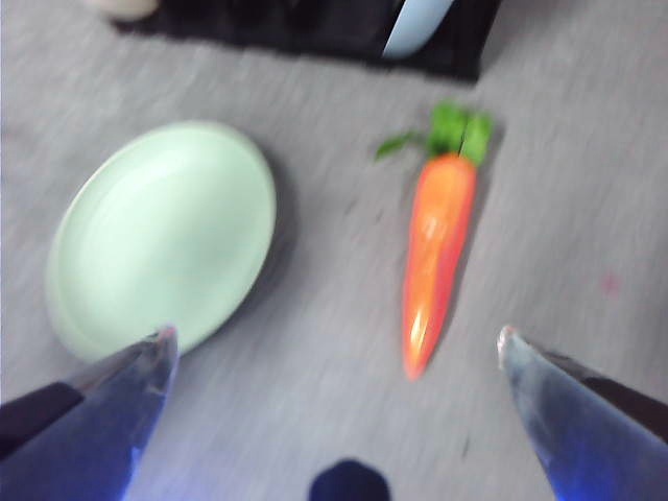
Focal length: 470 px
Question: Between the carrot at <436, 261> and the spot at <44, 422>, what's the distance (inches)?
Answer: About 9.8 inches

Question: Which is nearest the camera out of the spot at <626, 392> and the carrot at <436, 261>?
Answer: The spot at <626, 392>

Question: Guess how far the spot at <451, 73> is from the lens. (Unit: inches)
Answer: About 14.7 inches

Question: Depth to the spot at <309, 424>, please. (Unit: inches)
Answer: About 12.4 inches

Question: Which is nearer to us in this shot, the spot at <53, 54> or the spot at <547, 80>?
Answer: The spot at <547, 80>

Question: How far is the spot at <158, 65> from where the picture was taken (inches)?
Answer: About 19.0 inches

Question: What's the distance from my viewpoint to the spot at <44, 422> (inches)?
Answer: About 3.2 inches

